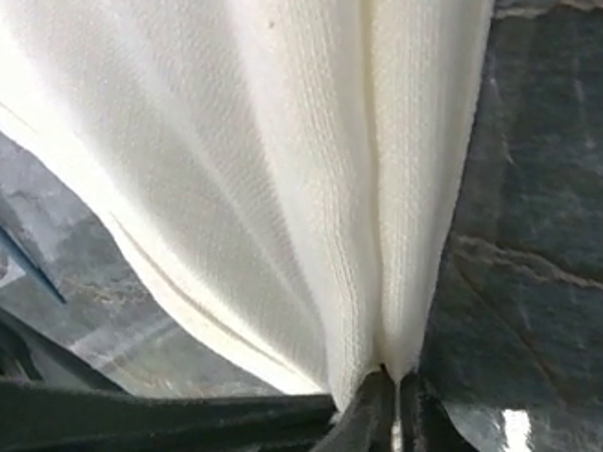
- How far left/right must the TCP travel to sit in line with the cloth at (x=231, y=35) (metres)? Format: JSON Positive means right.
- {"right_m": -0.032}
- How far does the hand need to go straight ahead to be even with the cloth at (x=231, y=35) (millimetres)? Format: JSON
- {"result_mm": 50}
